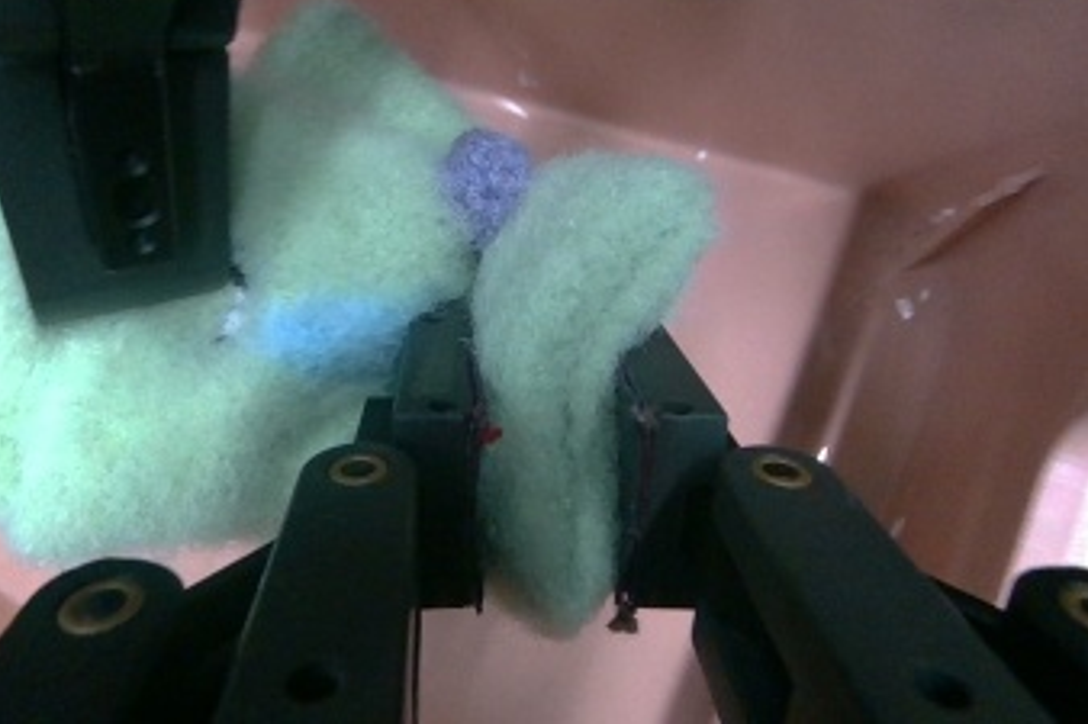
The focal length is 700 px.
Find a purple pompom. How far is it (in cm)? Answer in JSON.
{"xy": [484, 178], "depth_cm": 9.2}
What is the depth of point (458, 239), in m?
0.093
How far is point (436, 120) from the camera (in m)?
0.097
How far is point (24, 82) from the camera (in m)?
0.061
